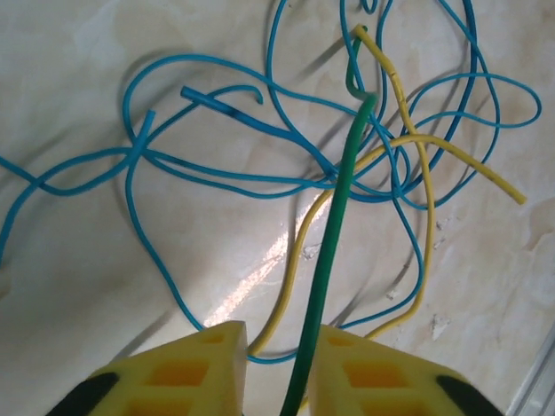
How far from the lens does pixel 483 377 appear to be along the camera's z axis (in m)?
0.213

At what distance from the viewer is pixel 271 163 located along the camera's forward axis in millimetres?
135

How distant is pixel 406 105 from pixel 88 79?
123mm

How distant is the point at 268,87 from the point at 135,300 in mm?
90

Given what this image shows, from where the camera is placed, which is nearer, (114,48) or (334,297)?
(114,48)

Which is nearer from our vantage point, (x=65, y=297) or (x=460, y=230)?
(x=65, y=297)

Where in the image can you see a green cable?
(337,200)

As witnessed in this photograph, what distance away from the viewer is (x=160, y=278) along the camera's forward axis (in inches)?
4.69

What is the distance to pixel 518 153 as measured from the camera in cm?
21.1

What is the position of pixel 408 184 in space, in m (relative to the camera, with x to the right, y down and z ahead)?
(0.063, -0.012, 0.169)

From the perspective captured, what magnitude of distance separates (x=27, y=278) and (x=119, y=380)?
61 millimetres

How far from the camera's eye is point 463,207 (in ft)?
0.627

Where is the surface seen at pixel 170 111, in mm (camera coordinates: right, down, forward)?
(-36, -32, 116)

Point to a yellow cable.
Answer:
(416,140)

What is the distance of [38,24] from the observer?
9.8 centimetres

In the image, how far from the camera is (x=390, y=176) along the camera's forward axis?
0.163 m

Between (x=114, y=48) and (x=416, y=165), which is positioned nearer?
(x=114, y=48)

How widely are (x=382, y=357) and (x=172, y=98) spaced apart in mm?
99

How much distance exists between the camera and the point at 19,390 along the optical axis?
10.2 centimetres
